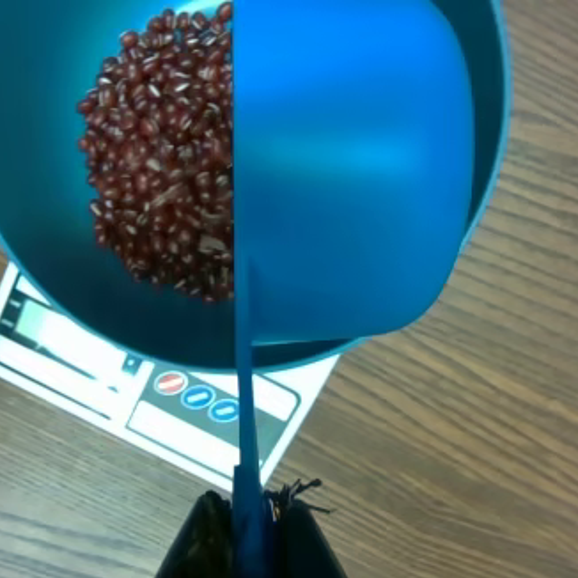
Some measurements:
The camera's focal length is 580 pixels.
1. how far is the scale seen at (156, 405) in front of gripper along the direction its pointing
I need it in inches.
6.2
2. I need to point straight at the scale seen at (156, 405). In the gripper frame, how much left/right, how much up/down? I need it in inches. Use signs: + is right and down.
[-2.1, 3.1]
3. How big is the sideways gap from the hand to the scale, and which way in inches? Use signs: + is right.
-2.1
